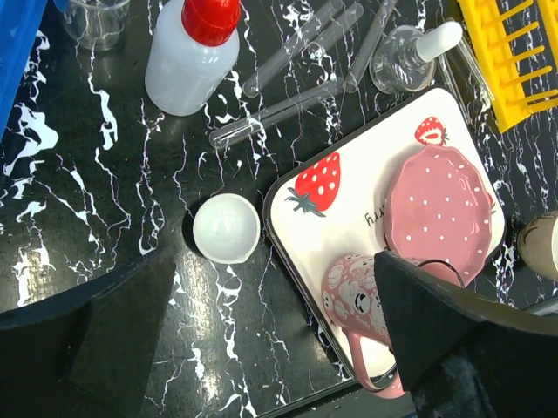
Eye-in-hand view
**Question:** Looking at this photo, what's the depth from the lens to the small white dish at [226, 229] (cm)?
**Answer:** About 33.4 centimeters.

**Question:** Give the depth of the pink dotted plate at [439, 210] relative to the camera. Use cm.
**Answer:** About 46.1 centimeters.

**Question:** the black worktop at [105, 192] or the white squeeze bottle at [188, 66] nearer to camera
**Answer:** The white squeeze bottle.

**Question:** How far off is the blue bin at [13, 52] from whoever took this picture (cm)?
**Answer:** About 25.3 centimeters.

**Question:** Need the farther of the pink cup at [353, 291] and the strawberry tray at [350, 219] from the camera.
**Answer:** The strawberry tray.

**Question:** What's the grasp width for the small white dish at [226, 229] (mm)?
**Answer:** About 64 millimeters.

